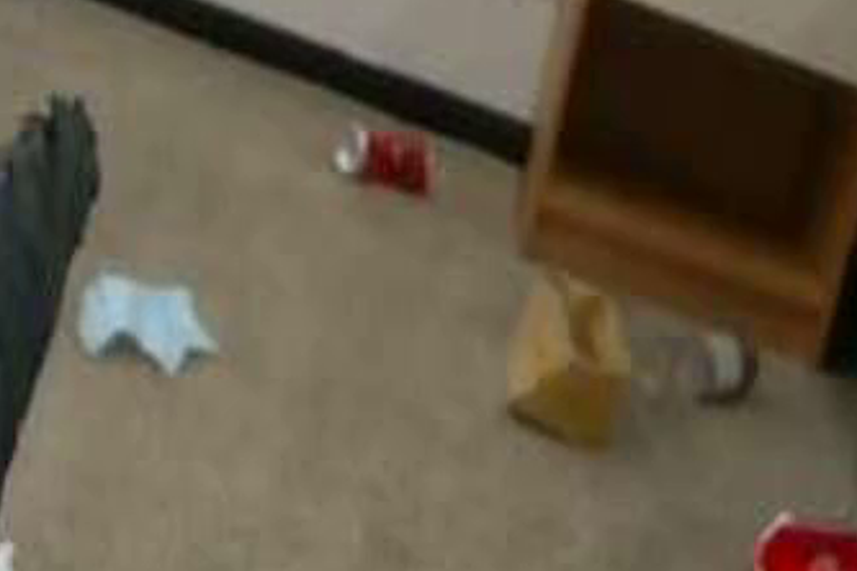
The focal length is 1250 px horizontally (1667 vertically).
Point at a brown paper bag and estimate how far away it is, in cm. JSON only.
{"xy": [570, 366], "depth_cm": 118.4}
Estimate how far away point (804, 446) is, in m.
1.362
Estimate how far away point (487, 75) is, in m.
1.827
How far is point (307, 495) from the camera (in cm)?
100.5
